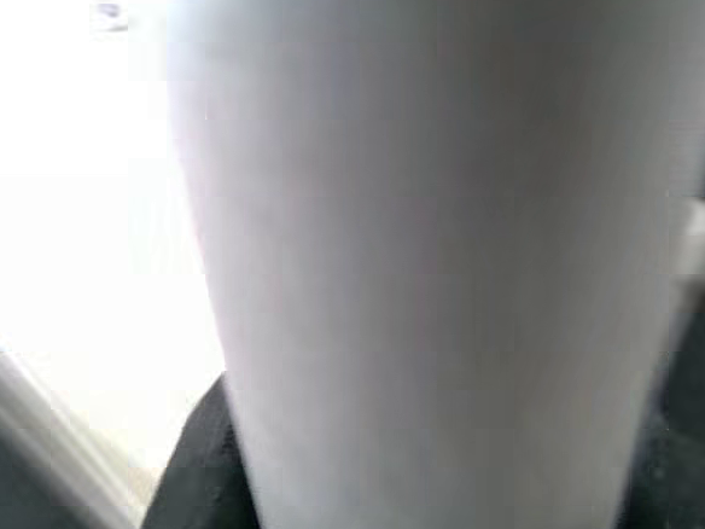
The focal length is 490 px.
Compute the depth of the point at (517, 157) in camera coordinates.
38 mm
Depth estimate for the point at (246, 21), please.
35 mm
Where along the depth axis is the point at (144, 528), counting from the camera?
58 mm
